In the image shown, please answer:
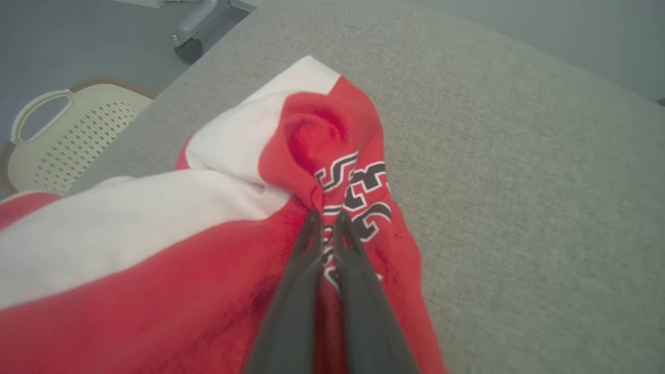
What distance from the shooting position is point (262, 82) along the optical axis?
5.60 inches

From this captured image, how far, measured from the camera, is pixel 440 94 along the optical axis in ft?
0.47

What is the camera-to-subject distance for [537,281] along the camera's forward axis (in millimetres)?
102

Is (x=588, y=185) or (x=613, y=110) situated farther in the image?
(x=613, y=110)

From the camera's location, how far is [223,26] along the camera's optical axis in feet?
2.21

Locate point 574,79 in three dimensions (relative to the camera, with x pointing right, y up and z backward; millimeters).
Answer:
(165, 82, -167)

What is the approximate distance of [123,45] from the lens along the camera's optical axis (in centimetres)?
64.3

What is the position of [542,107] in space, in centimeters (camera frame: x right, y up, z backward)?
(12.4, 5.4, -14.7)

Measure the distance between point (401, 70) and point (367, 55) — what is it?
2.3cm

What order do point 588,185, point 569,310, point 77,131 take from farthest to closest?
point 77,131, point 588,185, point 569,310

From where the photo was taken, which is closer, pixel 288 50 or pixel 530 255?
pixel 530 255

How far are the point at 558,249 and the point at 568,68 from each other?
5.80 inches

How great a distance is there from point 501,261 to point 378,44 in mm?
142

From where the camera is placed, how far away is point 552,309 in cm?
9.8

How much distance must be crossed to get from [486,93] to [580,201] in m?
0.07

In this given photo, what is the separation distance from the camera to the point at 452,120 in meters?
0.14

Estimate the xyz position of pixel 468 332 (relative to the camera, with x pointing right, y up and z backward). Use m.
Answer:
(0.050, -0.050, -0.093)

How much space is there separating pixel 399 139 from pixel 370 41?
80mm

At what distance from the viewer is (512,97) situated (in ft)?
0.49

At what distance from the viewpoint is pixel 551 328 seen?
0.10 meters

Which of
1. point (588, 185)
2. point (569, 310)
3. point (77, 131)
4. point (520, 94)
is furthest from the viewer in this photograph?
point (77, 131)

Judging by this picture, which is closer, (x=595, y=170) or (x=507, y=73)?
(x=595, y=170)

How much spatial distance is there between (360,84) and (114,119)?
1.833ft
